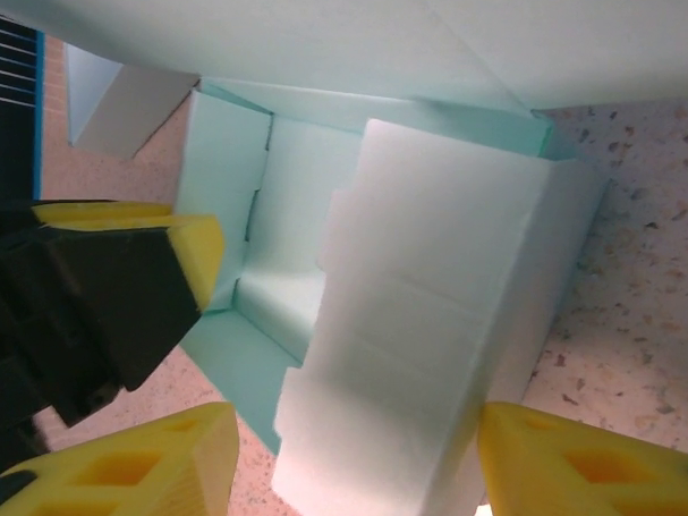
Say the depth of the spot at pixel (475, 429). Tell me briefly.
Depth: 3.6 inches.
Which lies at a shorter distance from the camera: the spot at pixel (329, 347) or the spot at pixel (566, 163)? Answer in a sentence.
That would be the spot at pixel (566, 163).
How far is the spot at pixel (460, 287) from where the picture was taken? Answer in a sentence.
The camera is 3.2 inches from the spot at pixel (460, 287).
